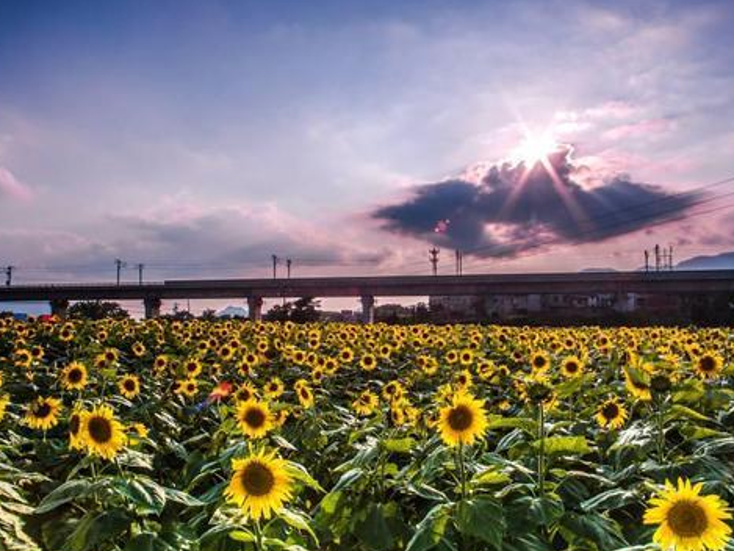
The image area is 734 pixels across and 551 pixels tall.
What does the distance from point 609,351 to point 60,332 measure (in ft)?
31.8

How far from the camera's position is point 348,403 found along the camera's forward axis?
7.10m

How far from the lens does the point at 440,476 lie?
12.5ft

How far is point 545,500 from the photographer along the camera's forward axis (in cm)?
297

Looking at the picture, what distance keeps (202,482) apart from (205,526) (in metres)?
1.09

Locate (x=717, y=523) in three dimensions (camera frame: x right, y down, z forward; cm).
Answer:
(134, 95, 232)

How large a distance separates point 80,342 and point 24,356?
7.89 ft

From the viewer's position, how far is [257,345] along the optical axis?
1009 cm

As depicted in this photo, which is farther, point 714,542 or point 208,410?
point 208,410

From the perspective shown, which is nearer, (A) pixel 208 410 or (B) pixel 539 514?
(B) pixel 539 514

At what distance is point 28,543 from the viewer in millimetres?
2793

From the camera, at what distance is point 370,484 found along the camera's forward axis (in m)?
3.62

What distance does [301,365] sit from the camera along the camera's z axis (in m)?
8.97

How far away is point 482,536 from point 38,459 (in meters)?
3.59

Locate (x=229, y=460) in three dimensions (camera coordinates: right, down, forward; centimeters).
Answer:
(-86, 116, 382)

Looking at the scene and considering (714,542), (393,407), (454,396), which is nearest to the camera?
(714,542)

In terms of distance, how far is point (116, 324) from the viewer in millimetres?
13797

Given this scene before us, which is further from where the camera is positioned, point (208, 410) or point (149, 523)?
point (208, 410)

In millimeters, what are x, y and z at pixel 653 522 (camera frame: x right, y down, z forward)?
(1147, 988, 2428)

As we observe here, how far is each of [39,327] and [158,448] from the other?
32.1ft

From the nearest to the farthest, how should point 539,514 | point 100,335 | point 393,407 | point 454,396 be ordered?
1. point 539,514
2. point 454,396
3. point 393,407
4. point 100,335

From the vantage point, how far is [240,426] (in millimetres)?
4138

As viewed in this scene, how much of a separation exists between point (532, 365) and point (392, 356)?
4.20 meters
